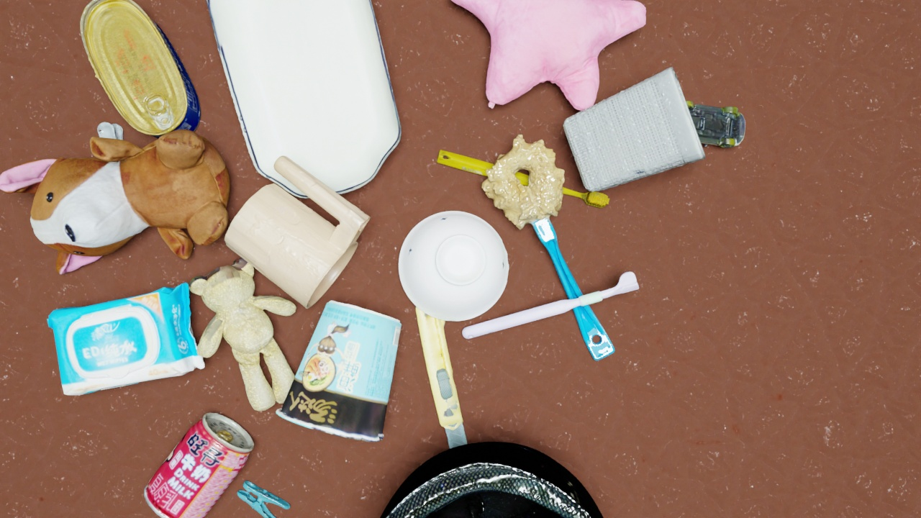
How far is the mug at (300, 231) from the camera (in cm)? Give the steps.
Opposite edges: (249, 197), (345, 268)
Physical span parallel to the image plane ≈ 11.7 cm
Span in the image = √((345 − 249)² + (268 − 197)²) = 119 px
Focal length ≈ 660 px
Depth = focal length × physical span ÷ span in the image = 660 × 11.7 ÷ 119 = 64.9 cm
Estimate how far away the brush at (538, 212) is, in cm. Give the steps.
Opposite edges: (494, 164), (614, 350)
Physical span parallel to the image plane ≈ 23.3 cm
Span in the image = √((614 − 494)² + (350 − 164)²) = 221 px
Depth = focal length × physical span ÷ span in the image = 660 × 23.3 ÷ 221 = 69.6 cm
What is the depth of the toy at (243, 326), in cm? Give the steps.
Opposite edges: (250, 263), (251, 406)
Physical span parallel to the image plane ≈ 14.6 cm
Span in the image = √((251 − 250)² + (406 − 263)²) = 143 px
Depth = focal length × physical span ÷ span in the image = 660 × 14.6 ÷ 143 = 67.4 cm
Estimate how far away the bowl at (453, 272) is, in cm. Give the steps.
Opposite edges: (397, 265), (509, 265)
Physical span parallel to the image plane ≈ 11.4 cm
Span in the image = 509 − 397 = 112 px
Depth = focal length × physical span ÷ span in the image = 660 × 11.4 ÷ 112 = 67.2 cm
